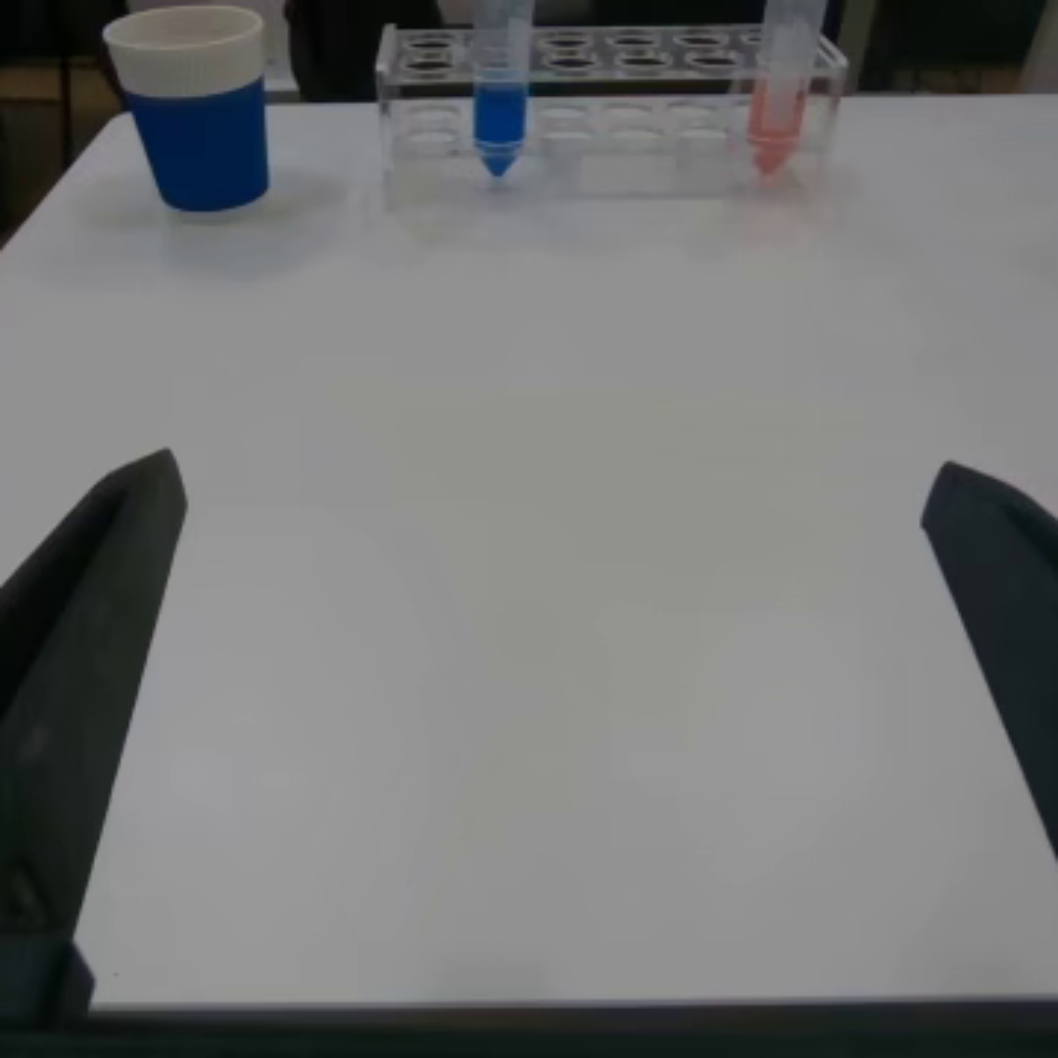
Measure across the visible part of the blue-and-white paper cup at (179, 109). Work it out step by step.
Actual size ≈ 6.4 cm
Opposite edges: (130, 111), (262, 106)
Apparent size = √((262 − 130)² + (111 − 106)²) = 132 px
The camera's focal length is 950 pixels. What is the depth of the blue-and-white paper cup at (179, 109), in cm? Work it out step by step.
Depth = focal length × actual size ÷ apparent size = 950 × 6.4 ÷ 132 = 46.1 cm
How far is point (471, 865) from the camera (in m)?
0.238
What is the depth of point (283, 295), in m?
0.445
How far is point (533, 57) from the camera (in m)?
0.500
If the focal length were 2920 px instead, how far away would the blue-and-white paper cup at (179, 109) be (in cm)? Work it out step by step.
Depth = focal length × actual size ÷ apparent size = 2920 × 6.4 ÷ 132 = 141.6 cm
